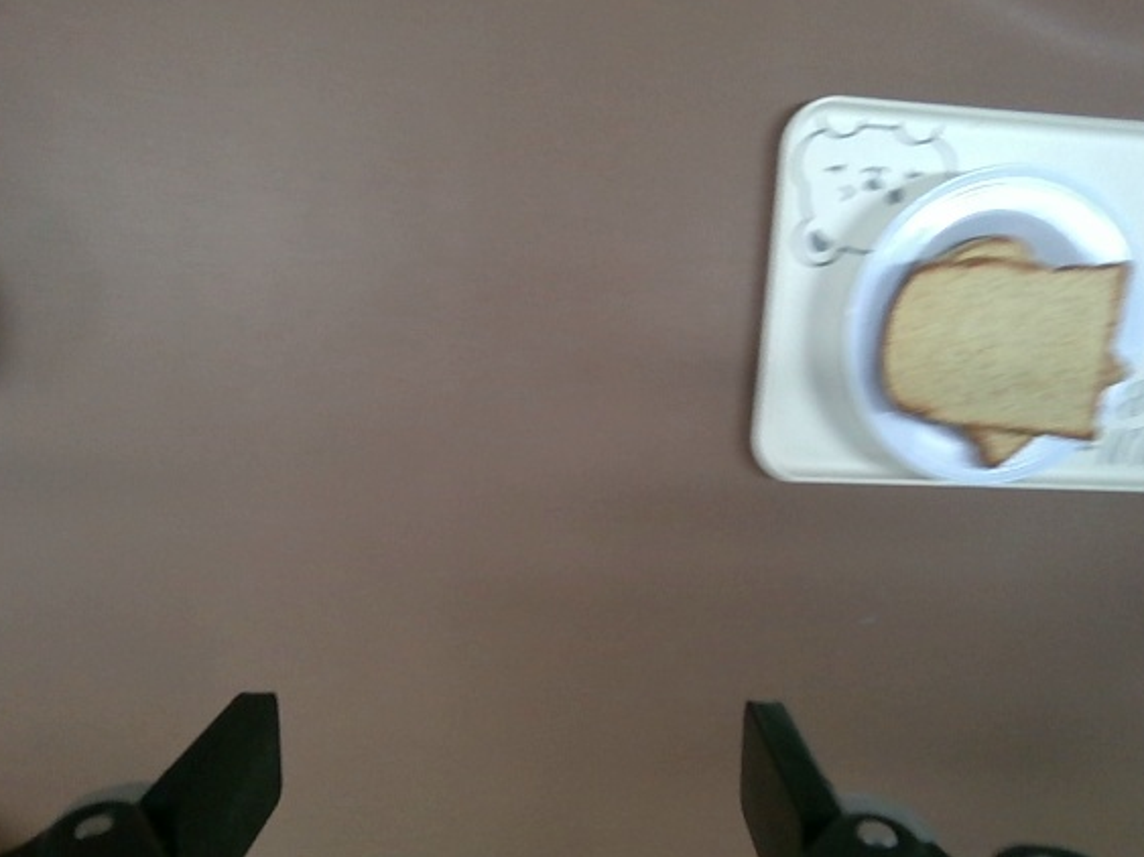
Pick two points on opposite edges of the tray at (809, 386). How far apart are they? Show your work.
True size ~ 26.7 cm
Edge pixels: (977, 486), (990, 111)
Apparent size = sqrt((990 - 977)**2 + (486 - 111)**2) = 375 px
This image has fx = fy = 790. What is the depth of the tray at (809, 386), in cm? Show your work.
Distance = focal length * true size / apparent size = 790 * 26.7 / 375 = 56.2 cm
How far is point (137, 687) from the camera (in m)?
0.569
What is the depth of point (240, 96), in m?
0.502
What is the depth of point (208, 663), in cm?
57.0
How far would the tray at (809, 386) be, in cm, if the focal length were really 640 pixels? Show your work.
Distance = focal length * true size / apparent size = 640 * 26.7 / 375 = 45.6 cm
